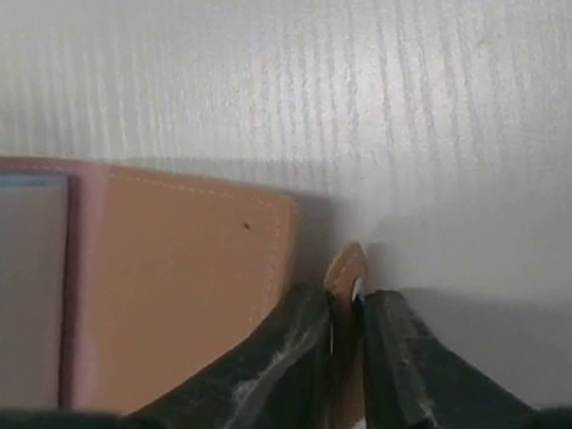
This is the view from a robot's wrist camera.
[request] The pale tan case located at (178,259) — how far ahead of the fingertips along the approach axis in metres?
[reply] ~0.011 m
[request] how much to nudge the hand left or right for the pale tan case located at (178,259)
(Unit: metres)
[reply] 0.040 m left
